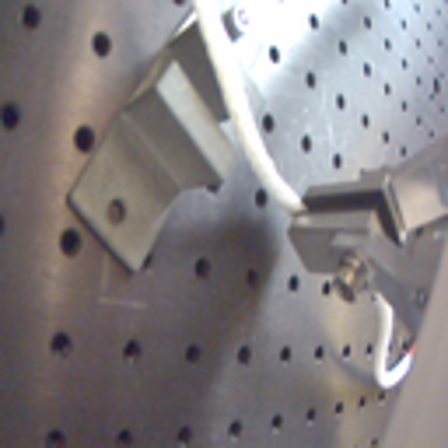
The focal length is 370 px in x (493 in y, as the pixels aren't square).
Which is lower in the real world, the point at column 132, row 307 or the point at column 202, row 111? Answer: point at column 132, row 307
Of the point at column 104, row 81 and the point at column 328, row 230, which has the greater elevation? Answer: point at column 328, row 230
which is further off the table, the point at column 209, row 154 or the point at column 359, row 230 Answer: point at column 359, row 230
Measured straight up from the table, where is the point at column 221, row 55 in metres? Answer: 0.032
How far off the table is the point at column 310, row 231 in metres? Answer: 0.031
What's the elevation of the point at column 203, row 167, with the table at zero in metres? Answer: 0.023
